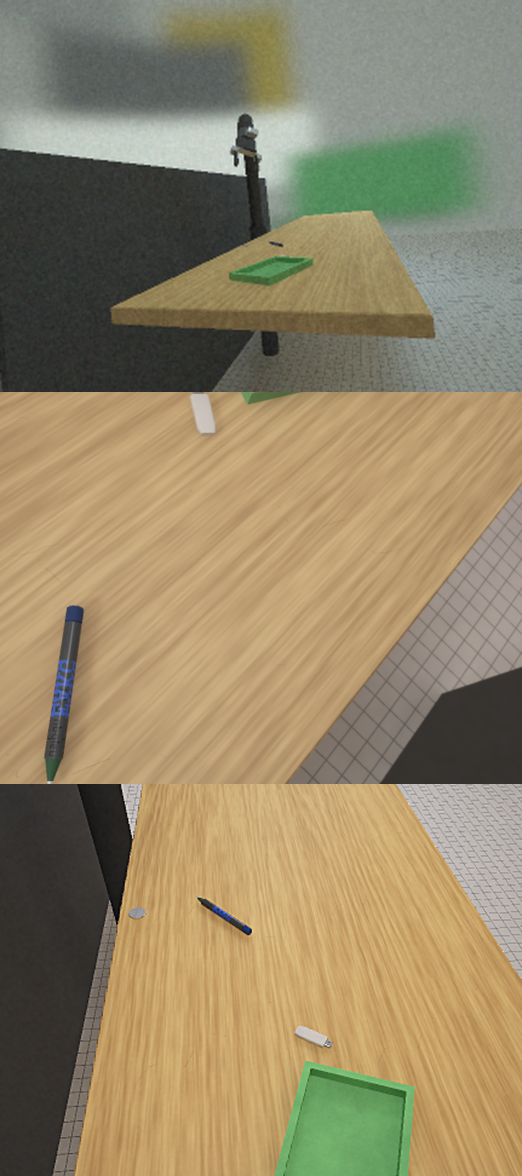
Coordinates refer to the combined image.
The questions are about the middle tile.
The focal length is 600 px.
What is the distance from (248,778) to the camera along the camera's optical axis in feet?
1.275

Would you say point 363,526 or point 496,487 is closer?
point 363,526

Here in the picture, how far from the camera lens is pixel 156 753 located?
1.245 ft

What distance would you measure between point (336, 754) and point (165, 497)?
0.783m

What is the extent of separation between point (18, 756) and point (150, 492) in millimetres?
193

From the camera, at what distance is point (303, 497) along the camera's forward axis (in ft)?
1.551

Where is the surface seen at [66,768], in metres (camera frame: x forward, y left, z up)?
(0.364, 0.114, -0.106)

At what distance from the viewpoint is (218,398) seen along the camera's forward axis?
0.482 meters

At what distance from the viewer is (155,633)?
15.94 inches

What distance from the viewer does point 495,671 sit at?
1252mm

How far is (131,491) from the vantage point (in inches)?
17.11

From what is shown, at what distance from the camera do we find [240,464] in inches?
18.39

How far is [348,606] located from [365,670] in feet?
0.163

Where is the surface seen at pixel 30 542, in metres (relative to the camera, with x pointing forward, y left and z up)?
(0.403, 0.149, 0.030)

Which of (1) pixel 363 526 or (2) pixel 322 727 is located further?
(1) pixel 363 526

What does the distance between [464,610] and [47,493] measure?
41.39 inches
